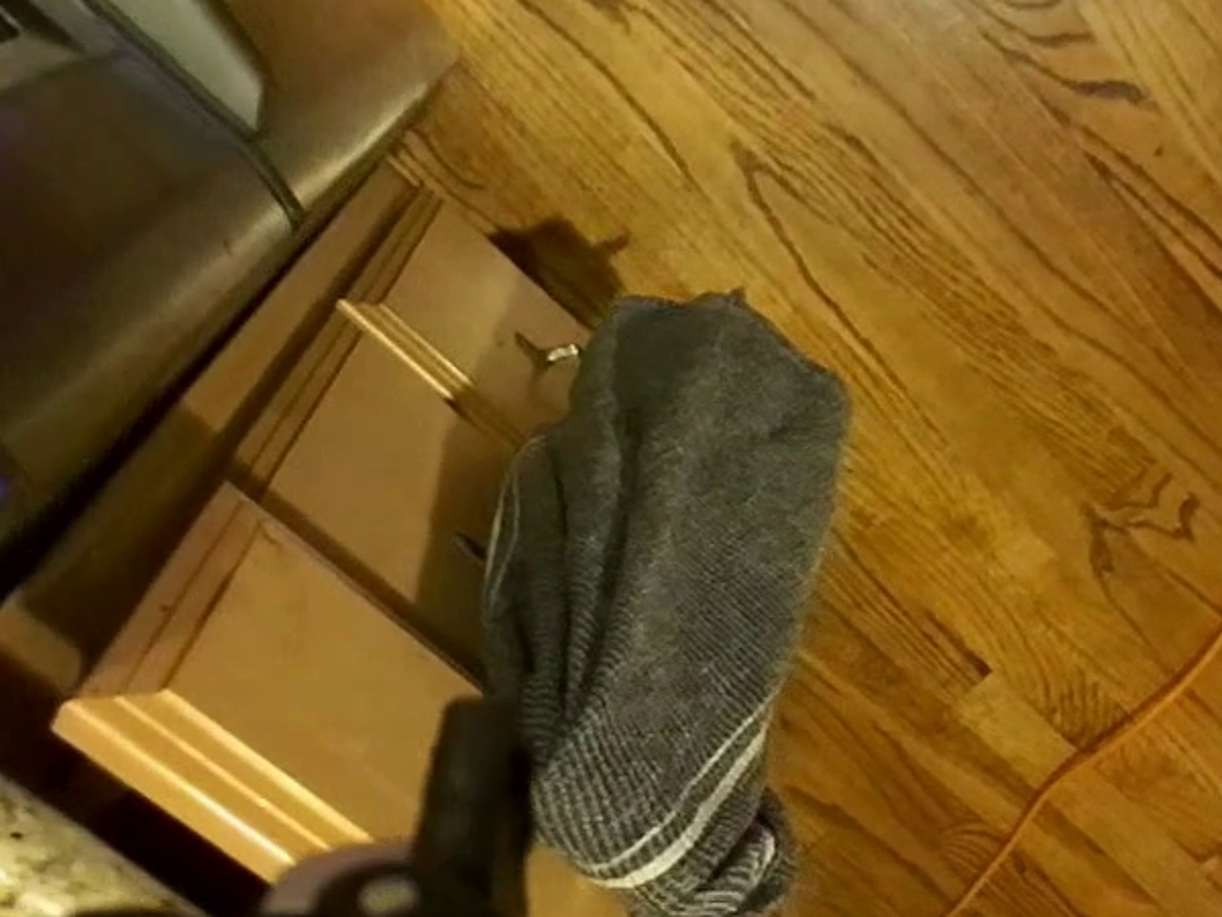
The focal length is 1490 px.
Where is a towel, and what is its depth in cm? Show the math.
Position in the image: (664, 594)
Opposite edges: (486, 612), (795, 649)
Apparent span = √((795 − 486)² + (649 − 612)²) = 311 px
Actual span ≈ 12.2 cm
Distance from the camera = focal length × actual span / apparent span = 1490 × 12.2 / 311 = 58.5 cm
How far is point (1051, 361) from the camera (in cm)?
123.5
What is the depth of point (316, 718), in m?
0.434
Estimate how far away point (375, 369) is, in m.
0.748
